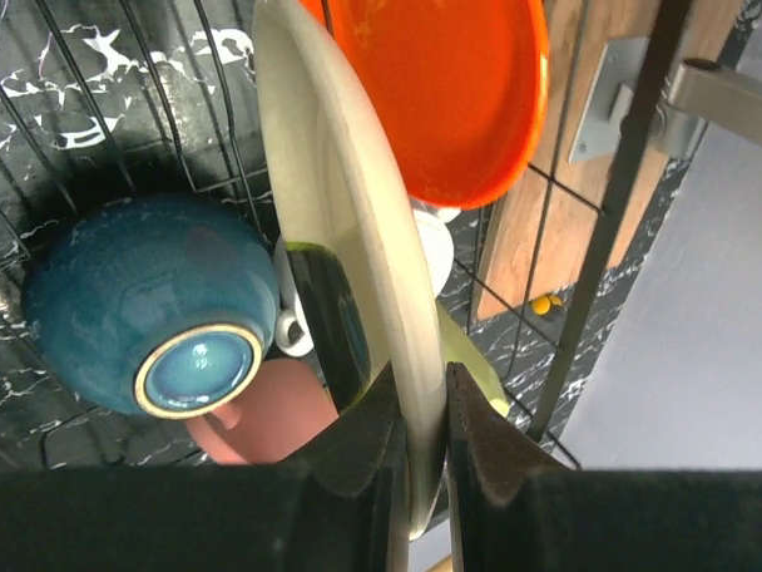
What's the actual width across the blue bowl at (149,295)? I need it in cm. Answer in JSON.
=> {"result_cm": 11.0}
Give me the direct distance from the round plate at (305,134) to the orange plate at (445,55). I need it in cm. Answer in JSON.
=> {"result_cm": 8.3}
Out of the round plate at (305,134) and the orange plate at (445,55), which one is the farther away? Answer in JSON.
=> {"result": "orange plate"}
